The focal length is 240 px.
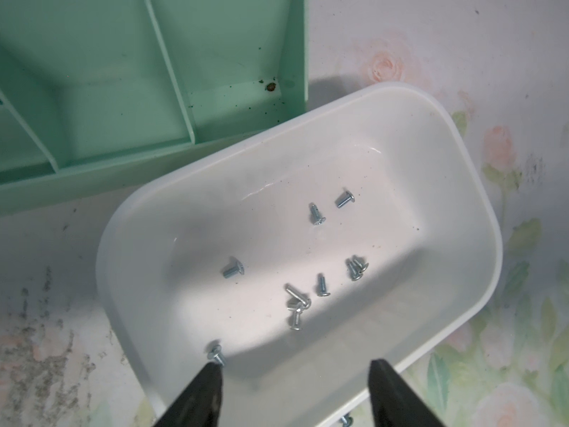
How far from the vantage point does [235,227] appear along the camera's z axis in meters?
0.202

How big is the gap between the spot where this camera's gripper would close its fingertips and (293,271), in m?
0.113

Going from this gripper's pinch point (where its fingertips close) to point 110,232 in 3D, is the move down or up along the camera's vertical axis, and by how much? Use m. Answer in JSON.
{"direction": "up", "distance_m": 0.046}

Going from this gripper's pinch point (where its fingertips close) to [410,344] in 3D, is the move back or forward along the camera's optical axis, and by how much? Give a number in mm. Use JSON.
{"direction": "forward", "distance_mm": 62}

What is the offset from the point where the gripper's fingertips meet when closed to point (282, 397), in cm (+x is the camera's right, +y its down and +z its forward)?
(-0.7, 8.9, 10.1)

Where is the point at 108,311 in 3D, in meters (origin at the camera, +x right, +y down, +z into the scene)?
(-0.091, 0.048, 0.126)

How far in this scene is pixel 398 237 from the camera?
223 mm

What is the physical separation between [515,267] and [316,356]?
23.7cm

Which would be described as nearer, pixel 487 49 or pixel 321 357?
pixel 321 357

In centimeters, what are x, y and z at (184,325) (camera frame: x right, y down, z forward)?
(-7.8, 8.3, 18.8)

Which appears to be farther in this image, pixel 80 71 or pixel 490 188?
pixel 490 188

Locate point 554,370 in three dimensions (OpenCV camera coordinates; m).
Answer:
(0.299, 0.162, 0.239)

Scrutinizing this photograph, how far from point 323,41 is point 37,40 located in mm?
204

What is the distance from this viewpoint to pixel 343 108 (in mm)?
162

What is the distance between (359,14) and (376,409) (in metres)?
0.303

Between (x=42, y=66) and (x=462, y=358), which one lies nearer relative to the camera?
(x=42, y=66)

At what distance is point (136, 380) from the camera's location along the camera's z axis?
0.591 feet

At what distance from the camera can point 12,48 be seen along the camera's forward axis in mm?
138

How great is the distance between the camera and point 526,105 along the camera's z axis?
272mm

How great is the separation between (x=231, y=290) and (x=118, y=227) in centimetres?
9.5

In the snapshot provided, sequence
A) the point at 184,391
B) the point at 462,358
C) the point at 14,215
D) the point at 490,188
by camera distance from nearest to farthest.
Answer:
the point at 184,391 → the point at 14,215 → the point at 462,358 → the point at 490,188

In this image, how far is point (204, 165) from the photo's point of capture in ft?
0.458

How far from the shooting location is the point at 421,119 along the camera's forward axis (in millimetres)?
183

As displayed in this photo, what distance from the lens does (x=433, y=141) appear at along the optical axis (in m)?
0.183

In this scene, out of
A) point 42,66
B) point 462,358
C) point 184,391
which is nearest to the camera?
point 184,391

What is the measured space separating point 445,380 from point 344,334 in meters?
0.118

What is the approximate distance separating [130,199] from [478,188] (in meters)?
0.222
